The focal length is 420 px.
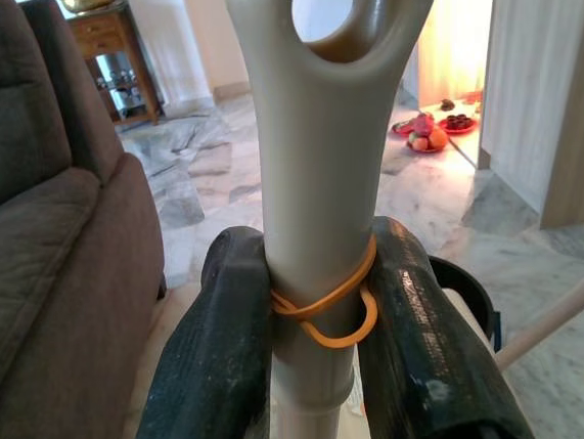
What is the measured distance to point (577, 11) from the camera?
934 millimetres

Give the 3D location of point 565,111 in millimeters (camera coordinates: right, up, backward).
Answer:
(660, 262, -1028)

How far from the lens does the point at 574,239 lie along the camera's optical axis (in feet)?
3.86

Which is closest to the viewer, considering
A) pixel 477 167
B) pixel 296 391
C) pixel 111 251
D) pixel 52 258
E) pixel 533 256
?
pixel 296 391

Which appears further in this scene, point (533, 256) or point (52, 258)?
point (533, 256)

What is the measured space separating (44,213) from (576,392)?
3.550 ft

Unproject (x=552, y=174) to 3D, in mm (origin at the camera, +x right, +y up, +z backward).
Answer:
(694, 120, -1130)

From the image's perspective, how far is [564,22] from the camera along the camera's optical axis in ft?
3.23

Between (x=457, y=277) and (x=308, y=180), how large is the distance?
79.0cm

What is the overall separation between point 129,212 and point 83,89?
0.29 meters

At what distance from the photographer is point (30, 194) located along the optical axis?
81.3 centimetres

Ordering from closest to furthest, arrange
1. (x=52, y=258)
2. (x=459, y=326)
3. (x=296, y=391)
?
(x=459, y=326)
(x=296, y=391)
(x=52, y=258)

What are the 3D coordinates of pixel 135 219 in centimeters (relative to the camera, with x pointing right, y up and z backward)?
(-37.1, 0.0, -98.5)

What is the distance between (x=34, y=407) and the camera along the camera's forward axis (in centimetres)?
53.1

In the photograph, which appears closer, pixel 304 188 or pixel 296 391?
pixel 304 188

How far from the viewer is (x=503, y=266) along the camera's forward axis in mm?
1141

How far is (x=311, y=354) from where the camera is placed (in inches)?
3.43

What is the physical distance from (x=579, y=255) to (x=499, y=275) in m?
0.22

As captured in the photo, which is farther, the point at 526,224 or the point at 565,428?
the point at 526,224

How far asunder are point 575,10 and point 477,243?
24.03 inches

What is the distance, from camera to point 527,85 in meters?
1.18

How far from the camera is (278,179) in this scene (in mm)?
69

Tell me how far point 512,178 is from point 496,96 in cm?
26.9
